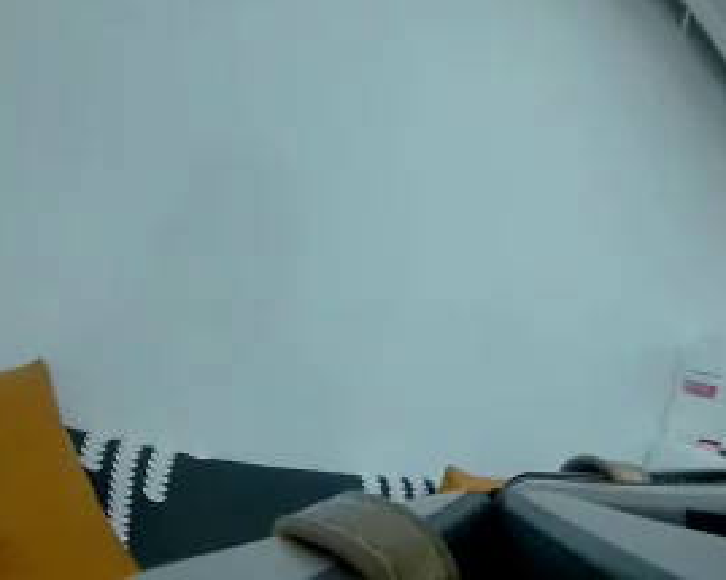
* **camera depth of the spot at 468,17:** 1.13 m
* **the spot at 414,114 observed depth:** 1.10 m
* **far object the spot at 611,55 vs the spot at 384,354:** The spot at 611,55
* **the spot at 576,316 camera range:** 1.32 m
